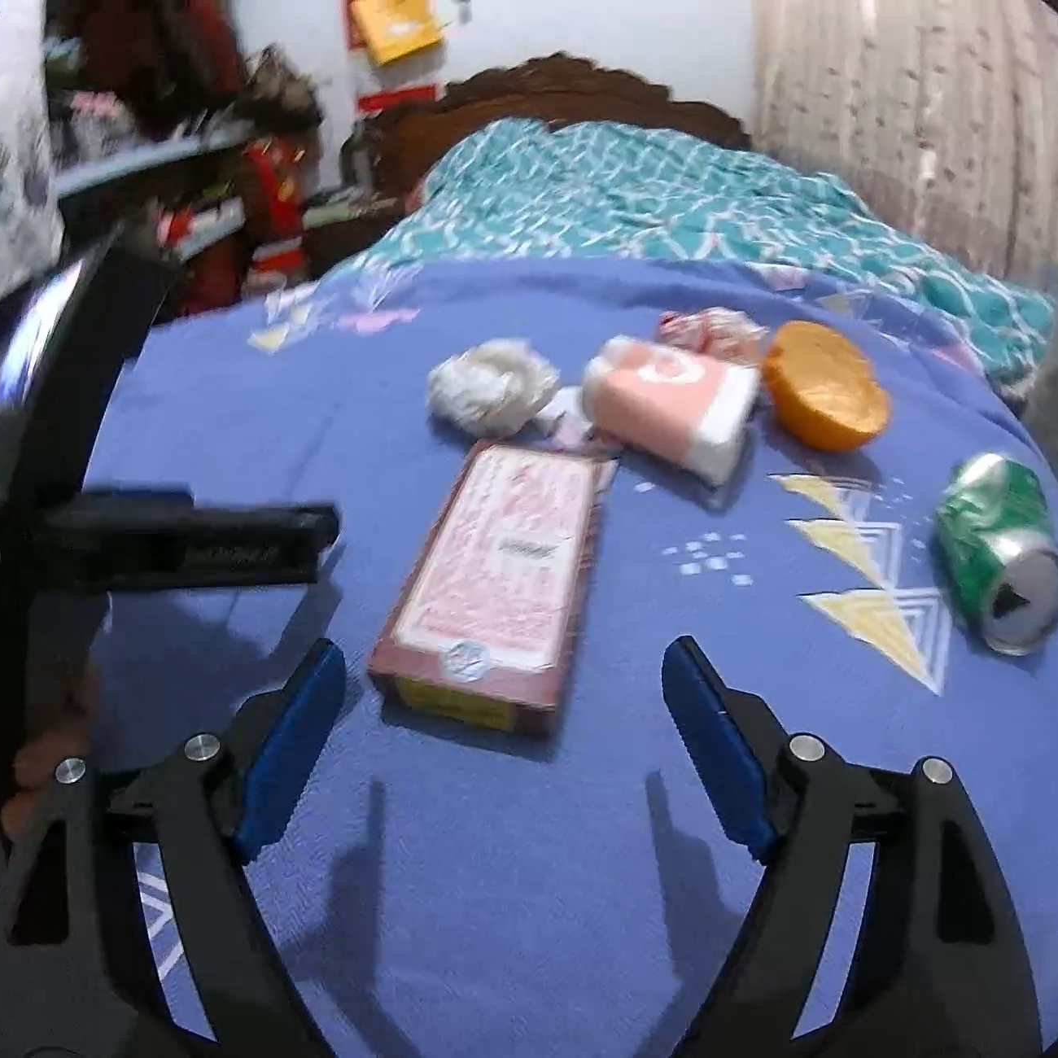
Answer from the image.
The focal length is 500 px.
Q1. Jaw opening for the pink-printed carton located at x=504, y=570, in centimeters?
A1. 6 cm

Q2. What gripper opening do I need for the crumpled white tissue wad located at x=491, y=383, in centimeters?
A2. 6 cm

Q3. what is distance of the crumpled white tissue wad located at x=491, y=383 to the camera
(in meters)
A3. 0.25 m

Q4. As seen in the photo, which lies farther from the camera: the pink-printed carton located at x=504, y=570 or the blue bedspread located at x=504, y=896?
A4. the pink-printed carton

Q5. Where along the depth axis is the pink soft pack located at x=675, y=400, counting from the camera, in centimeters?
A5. 23 cm

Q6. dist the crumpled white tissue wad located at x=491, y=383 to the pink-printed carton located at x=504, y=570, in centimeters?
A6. 11 cm

